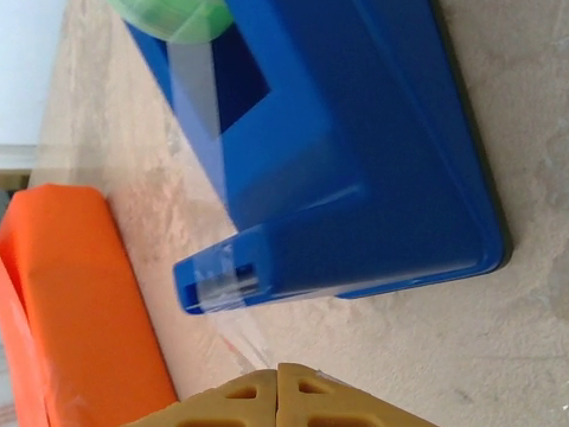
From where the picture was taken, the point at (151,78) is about 28.1 centimeters away.
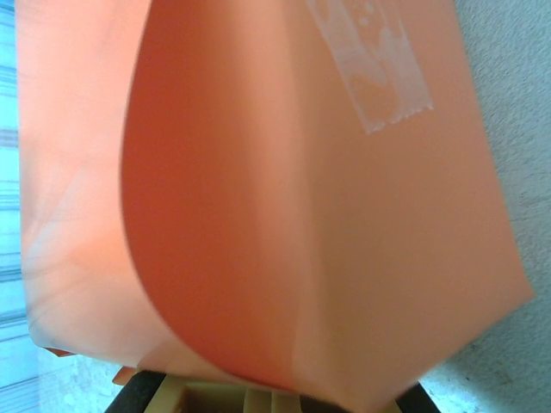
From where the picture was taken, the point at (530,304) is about 7.6 centimeters away.
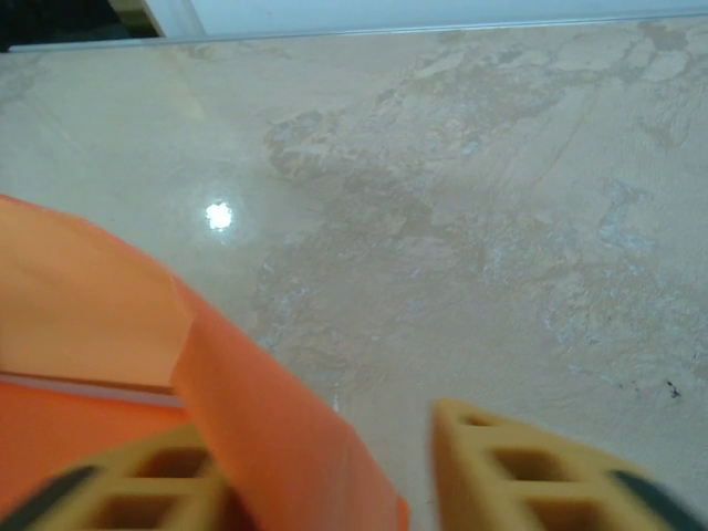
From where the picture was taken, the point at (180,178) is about 38.2 centimeters away.
